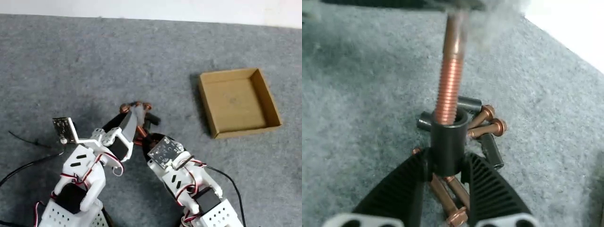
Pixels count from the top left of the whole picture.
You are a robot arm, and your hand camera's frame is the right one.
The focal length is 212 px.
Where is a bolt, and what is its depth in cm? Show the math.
Location: (451, 71)
Edges: (444, 124), (459, 12)
Size in the image = √((459 - 444)² + (124 - 12)²) = 113 px
True size ≈ 5.1 cm
Distance from the camera = focal length × true size / size in the image = 212 × 5.1 / 113 = 9.6 cm
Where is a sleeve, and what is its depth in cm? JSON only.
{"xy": [446, 142], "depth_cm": 10.9}
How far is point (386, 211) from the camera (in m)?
0.078
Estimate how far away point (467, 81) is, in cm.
26.1
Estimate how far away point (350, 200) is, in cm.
15.1
